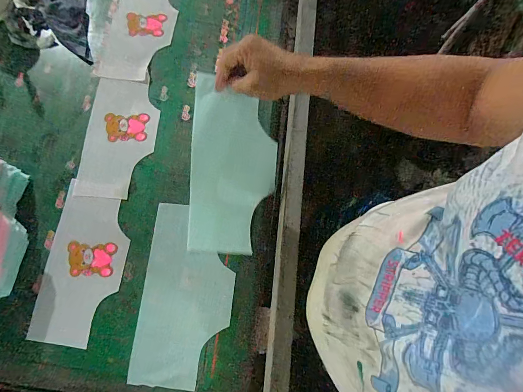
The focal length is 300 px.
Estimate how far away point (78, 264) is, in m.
0.519
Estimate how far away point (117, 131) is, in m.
0.580
